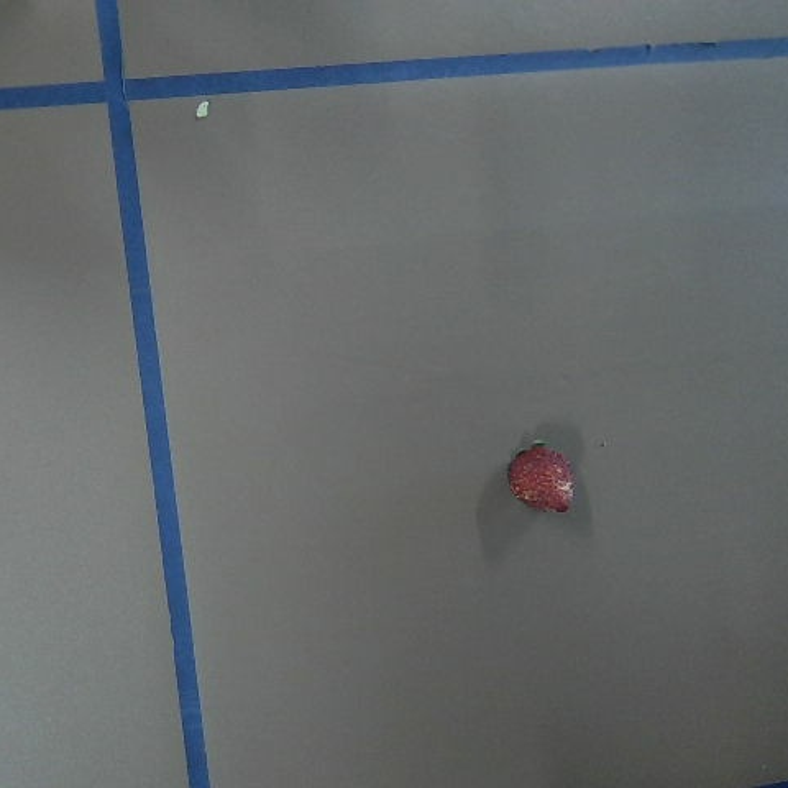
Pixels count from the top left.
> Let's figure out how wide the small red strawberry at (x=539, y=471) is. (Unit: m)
0.028 meters.
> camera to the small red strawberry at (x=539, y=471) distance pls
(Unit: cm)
36.1 centimeters.
